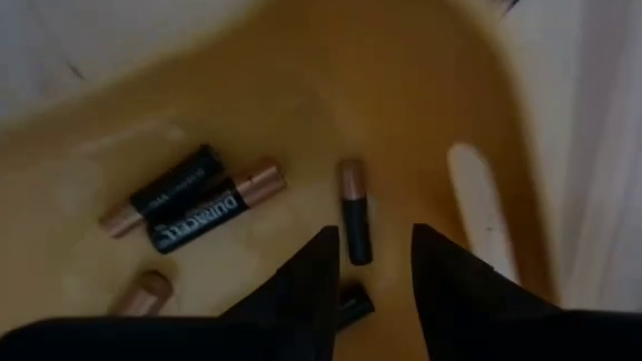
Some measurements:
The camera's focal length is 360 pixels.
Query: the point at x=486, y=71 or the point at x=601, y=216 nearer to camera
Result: The point at x=486, y=71.
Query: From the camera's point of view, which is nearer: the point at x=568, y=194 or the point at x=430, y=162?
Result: The point at x=430, y=162.
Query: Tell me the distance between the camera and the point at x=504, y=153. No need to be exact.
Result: 157 mm.
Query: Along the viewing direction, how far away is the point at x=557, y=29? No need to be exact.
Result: 147 mm.
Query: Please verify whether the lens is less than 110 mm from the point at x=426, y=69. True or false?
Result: False.
